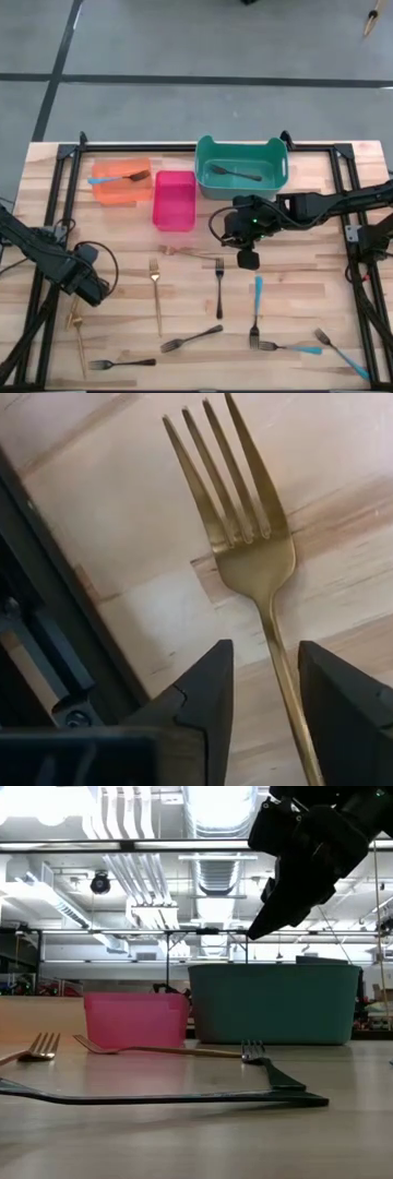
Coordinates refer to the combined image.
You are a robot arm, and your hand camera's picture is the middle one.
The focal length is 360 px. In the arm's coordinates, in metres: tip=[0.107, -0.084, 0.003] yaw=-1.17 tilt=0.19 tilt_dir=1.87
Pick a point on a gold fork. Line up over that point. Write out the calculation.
Gold fork: at (247, 523)
Going straight down, the gripper lands at: (272, 632)
Gap right in the picture ~ -0.010 m
Gap up in the picture ~ 0.038 m
Picture right, in the arm's axes = (cos(yaw), sin(yaw)) = (cos(-1.17), sin(-1.17)) = (0.390, -0.921)
Picture up, in the arm's axes = (-sin(yaw), cos(yaw)) = (0.921, 0.390)
Move = gap right * picture right + gap up * picture up = -0.010 * (0.390, -0.921) + 0.038 * (0.921, 0.390) = (0.031, 0.024) m
Goal = tip + move = (0.107, -0.084) + (0.031, 0.024) = (0.138, -0.060) m
Distance to move = sqrt(0.031**2 + 0.024**2) = 0.039 m
Lined up before moving (within 0.02 m)? 0.039 >= 0.02, so no
